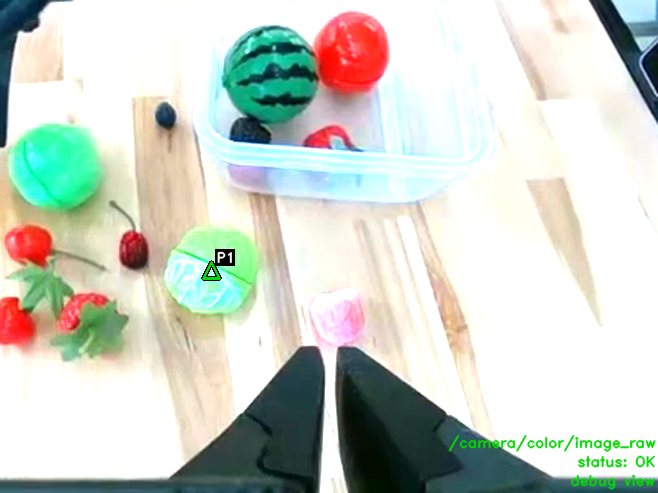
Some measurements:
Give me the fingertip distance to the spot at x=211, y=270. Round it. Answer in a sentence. The straight-line distance between the gripper tips and the spot at x=211, y=270 is 18 cm.
